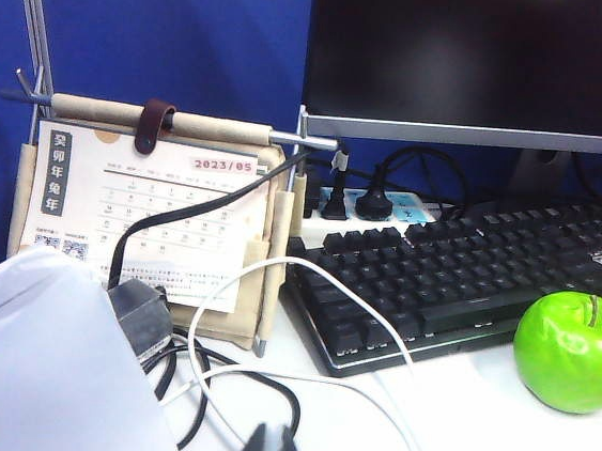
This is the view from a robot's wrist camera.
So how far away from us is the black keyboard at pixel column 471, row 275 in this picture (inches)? Measured from the camera, the black keyboard at pixel column 471, row 275 is 16.0 in away.
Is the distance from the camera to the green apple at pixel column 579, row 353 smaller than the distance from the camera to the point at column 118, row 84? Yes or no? Yes.
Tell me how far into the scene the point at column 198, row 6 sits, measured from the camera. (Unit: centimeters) Measured from the camera, the point at column 198, row 6 is 48.3 cm away.
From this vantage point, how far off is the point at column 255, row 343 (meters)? From the lens, the point at column 255, row 343 is about 0.356 m away.
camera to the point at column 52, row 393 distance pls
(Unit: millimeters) The z-distance from the camera to the point at column 52, row 393 is 246 mm.
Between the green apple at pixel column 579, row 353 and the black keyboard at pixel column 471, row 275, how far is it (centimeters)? The real-world distance between the black keyboard at pixel column 471, row 275 and the green apple at pixel column 579, row 353 is approximately 11.5 cm.
